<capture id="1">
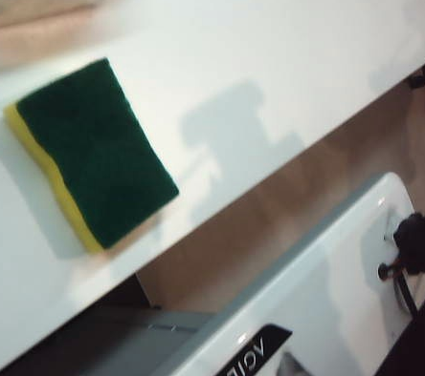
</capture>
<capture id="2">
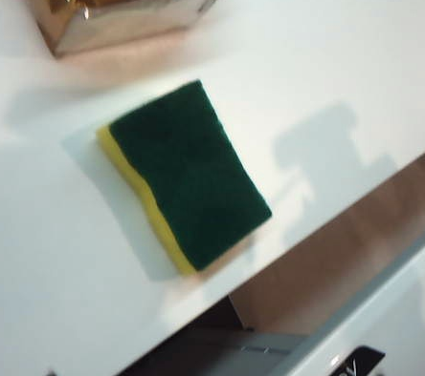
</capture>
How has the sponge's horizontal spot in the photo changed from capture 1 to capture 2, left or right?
right

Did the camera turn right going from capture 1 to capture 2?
no

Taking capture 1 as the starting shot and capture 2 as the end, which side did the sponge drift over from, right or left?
left

